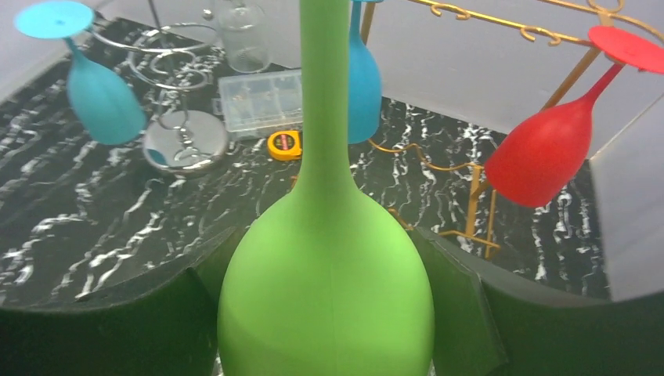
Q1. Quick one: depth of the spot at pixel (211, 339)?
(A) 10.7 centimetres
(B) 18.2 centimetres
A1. (A) 10.7 centimetres

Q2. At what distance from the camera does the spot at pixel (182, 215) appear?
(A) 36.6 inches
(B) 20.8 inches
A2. (B) 20.8 inches

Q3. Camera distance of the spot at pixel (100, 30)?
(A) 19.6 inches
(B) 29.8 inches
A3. (B) 29.8 inches

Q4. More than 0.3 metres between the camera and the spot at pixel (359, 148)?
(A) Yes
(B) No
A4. (A) Yes

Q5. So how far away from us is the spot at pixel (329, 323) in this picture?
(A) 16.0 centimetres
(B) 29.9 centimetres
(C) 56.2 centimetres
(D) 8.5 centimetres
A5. (D) 8.5 centimetres

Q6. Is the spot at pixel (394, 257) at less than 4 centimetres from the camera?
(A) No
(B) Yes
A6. (A) No

